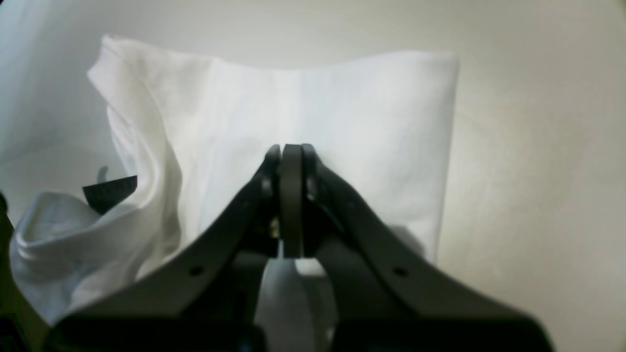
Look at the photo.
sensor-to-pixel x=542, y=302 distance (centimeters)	12.3
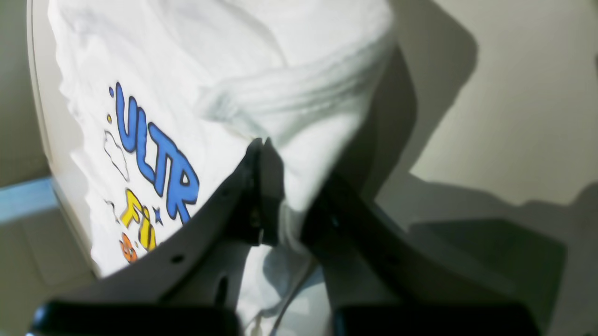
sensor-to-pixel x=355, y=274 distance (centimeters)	6.9
